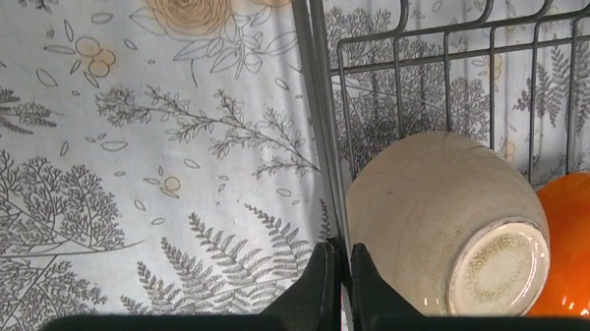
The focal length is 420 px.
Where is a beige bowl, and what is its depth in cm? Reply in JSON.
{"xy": [434, 219], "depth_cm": 18.5}
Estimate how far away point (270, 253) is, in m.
0.247
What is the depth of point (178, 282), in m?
0.232
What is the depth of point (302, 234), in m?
0.251
